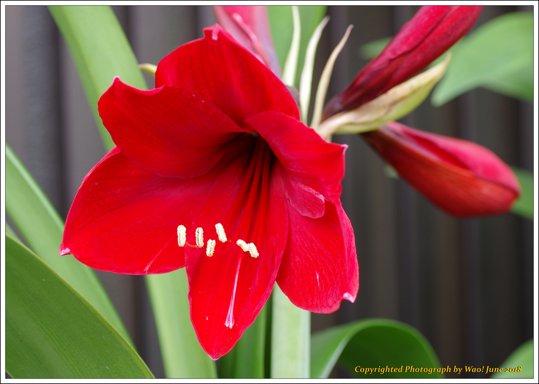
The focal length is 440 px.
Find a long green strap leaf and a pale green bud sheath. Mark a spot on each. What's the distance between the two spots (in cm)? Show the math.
Long green strap leaf: at (97, 76), depth ≈ 22.6 cm
Pale green bud sheath: at (385, 105), depth ≈ 20.7 cm
Offset in the image plane ≈ 14.4 cm
Depth offset = 22.6 - 20.7 = 1.9 cm
Straight-line distance = sqrt(offset in the image plane^2 + depth offset^2) = sqrt(14.4^2 + 1.9^2) = 14.5 cm
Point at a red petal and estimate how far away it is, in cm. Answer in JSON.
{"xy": [229, 253], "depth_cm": 18.7}
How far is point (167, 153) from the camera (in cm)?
17.9
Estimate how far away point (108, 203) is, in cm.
18.1
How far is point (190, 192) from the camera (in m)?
0.193
